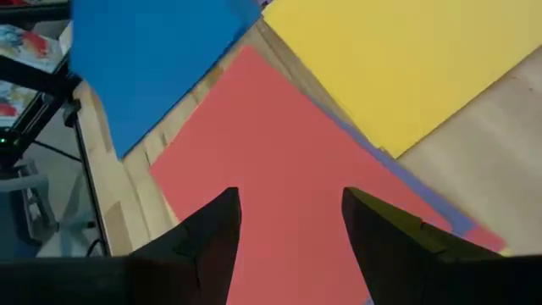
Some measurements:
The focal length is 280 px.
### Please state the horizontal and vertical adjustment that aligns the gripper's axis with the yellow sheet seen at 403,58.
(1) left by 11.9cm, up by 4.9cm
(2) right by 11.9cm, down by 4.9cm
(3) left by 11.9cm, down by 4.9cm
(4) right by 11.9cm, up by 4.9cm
4

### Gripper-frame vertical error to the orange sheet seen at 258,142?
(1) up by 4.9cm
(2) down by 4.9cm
2

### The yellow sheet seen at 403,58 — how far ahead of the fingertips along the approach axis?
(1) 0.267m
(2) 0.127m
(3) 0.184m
3

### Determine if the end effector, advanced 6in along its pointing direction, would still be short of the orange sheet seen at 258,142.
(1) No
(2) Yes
2

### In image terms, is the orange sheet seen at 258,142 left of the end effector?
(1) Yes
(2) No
1

